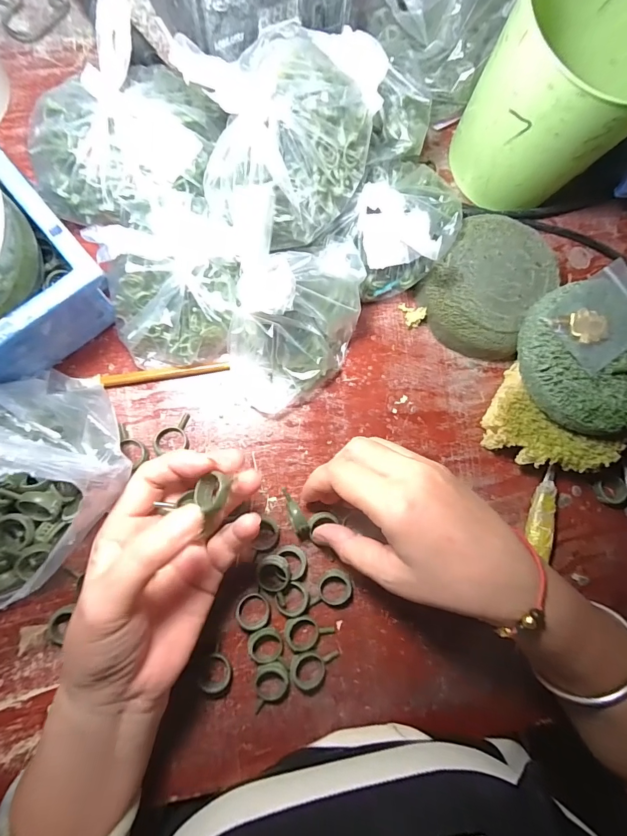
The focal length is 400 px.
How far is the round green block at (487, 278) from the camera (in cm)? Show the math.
Endpoints: (528, 226), (449, 349)
True size ≈ 11.3 cm
Size in the image = sqrt((528 - 449)^2 + (349 - 226)^2) = 146 px
Depth = focal length * true size / size in the image = 400 * 11.3 / 146 = 31.0 cm
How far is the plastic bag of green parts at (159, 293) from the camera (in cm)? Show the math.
Endpoints: (82, 237), (228, 237)
True size ≈ 10.1 cm
Size in the image = 228 - 82 = 146 px
Depth = focal length * true size / size in the image = 400 * 10.1 / 146 = 27.7 cm
